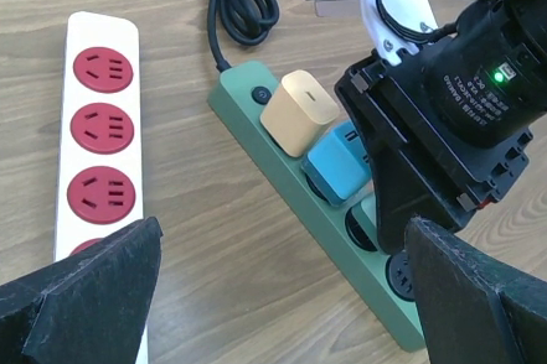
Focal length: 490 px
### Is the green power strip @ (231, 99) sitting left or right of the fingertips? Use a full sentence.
To reach the green power strip @ (231, 99), the hand has to go left.

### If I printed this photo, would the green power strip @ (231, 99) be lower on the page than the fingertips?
Nope.

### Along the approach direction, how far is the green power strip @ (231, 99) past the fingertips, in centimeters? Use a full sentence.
Along the tool axis, the green power strip @ (231, 99) sits beyond the tool tip by 18.3 cm.

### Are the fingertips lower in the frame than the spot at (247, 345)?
Nope.

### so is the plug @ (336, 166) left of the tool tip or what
nope

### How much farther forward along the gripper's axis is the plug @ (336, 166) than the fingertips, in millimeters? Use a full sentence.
The forward distance from the fingertips along the approach axis to the plug @ (336, 166) is 120 mm.

